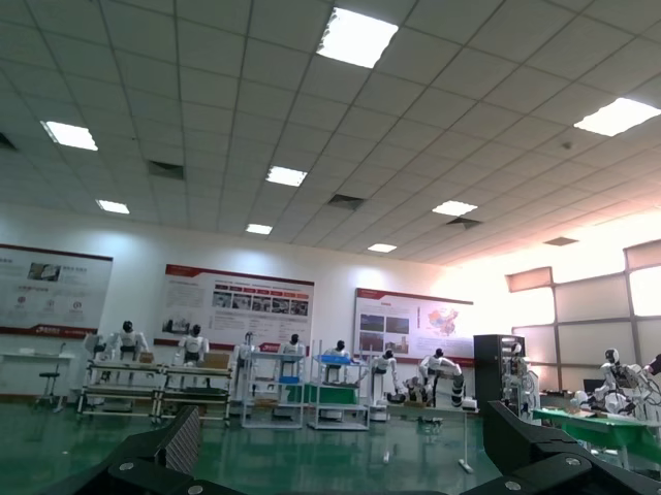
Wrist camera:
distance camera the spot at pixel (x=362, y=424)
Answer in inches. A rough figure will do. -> 279 in
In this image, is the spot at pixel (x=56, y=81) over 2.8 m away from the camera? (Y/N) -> Y
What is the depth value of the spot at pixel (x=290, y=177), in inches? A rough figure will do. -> 234 in
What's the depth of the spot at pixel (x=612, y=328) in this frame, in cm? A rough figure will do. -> 788 cm
